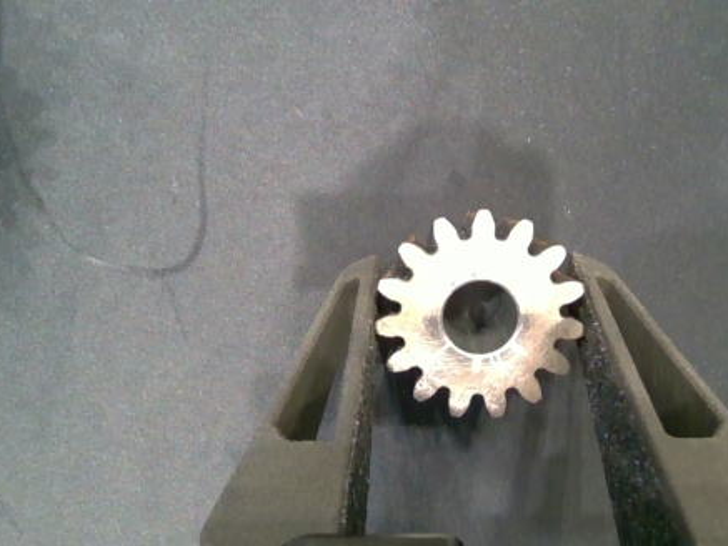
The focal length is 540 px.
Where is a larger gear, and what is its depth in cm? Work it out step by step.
Pixel: (483, 268)
Edges: (477, 394), (484, 209)
Apparent span = √((484 - 477)² + (394 - 209)²) = 185 px
Actual span ≈ 3.7 cm
Distance from the camera = focal length · actual span / apparent span = 540 · 3.7 / 185 = 10.8 cm
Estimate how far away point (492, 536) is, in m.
0.144
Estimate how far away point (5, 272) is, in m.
0.132
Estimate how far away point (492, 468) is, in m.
0.140
